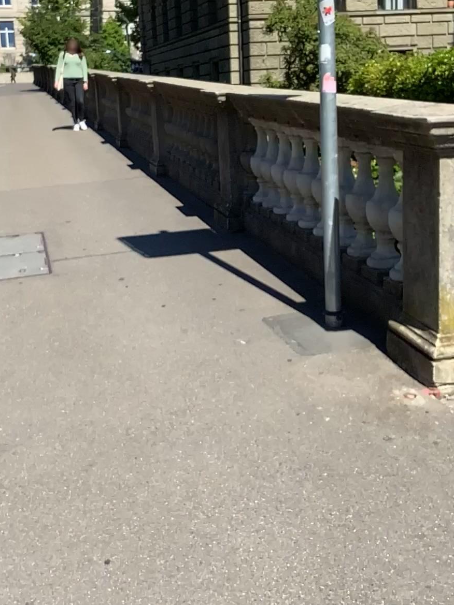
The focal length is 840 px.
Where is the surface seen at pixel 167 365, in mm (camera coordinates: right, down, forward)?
(-262, 279, 3723)

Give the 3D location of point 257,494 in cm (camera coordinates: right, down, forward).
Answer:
(9, 60, 267)

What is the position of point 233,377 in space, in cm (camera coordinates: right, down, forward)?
(3, 32, 356)

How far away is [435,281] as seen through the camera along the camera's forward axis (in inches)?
130

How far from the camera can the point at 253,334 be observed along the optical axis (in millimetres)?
4070

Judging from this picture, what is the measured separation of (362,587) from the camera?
222 centimetres

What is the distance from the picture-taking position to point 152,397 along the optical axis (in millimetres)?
3418

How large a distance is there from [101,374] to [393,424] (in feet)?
4.24

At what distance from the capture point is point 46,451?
9.87 ft

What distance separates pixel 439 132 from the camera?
124 inches

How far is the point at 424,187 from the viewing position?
3.52 m

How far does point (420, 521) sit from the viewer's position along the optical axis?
2.48 meters

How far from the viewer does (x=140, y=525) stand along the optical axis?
8.34 feet
